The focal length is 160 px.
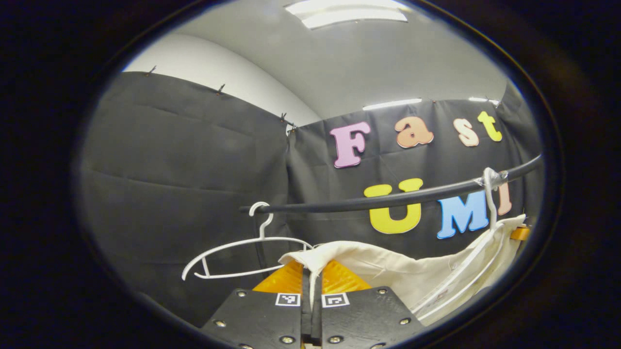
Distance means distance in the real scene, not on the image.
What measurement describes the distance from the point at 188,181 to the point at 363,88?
233.4 cm

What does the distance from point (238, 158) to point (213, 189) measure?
0.866 ft

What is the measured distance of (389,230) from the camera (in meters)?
0.661

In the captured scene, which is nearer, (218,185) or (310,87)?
(218,185)

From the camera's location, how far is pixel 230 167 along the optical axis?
2.506ft

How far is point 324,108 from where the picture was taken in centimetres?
225.4

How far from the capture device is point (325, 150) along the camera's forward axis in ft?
3.365

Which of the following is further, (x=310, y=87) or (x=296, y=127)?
(x=310, y=87)

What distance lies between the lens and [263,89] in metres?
1.399

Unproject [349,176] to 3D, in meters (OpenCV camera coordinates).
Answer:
(0.232, -0.005, 0.893)

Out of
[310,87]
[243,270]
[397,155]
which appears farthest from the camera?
[310,87]

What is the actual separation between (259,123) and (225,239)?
89.7cm

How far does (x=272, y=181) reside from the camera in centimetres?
97.3

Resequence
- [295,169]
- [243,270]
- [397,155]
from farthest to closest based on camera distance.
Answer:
[295,169]
[397,155]
[243,270]

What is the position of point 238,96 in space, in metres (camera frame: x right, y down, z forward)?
(-0.622, -0.792, 1.075)

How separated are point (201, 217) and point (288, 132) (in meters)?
0.995

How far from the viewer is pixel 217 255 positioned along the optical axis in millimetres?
548

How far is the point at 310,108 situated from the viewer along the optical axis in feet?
7.301

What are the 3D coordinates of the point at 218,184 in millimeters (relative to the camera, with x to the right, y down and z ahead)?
(-459, 45, 677)

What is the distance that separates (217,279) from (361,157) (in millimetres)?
1106

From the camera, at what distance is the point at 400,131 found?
0.783m

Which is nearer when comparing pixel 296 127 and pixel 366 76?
pixel 296 127

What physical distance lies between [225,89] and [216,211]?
1.103 m
